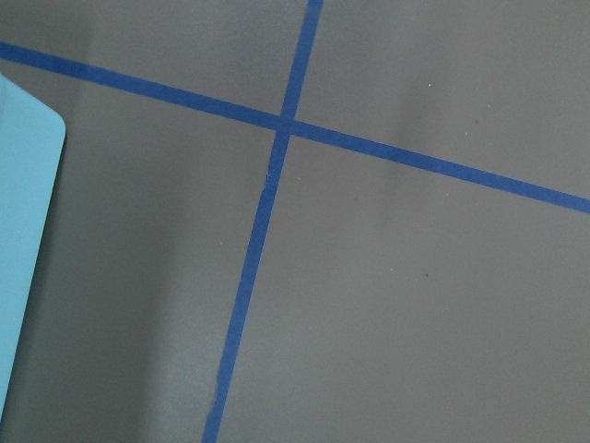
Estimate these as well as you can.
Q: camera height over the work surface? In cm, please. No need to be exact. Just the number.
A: 30
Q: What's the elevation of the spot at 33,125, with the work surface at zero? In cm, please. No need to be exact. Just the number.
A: 5
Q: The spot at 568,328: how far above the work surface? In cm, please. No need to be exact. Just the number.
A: 0
